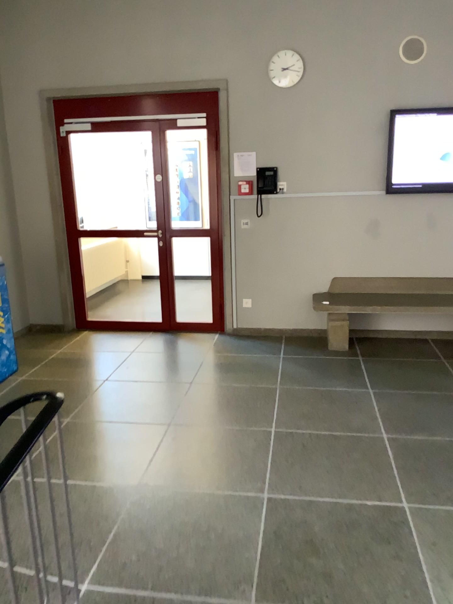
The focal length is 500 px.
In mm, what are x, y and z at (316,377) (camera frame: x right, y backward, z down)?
(732, -4008, 663)

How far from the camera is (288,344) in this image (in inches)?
189

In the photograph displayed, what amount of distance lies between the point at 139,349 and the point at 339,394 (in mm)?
1979

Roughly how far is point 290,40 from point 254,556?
4.19 metres

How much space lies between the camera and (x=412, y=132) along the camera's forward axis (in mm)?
4441

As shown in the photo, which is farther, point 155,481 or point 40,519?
point 155,481

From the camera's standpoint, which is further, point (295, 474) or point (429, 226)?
point (429, 226)

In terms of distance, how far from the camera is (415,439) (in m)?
3.04

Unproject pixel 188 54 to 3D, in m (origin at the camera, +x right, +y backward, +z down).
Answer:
(-0.34, -4.65, -2.26)

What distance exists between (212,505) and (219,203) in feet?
10.2

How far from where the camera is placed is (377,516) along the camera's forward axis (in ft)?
7.79

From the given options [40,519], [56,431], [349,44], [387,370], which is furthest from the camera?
[349,44]

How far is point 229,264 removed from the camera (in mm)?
4965

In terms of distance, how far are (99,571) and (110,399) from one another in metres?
1.69

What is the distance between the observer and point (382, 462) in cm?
281

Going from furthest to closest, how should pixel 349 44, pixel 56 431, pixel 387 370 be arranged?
pixel 349 44
pixel 387 370
pixel 56 431

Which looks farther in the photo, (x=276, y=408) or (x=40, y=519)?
(x=276, y=408)

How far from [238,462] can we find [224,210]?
2.72 meters

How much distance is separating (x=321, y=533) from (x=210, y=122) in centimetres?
374

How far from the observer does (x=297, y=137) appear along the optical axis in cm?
466

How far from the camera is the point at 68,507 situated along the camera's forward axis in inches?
97.4

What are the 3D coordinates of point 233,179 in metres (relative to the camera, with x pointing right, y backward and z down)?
(0.08, -4.84, -1.13)

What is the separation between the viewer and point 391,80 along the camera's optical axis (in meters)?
4.41
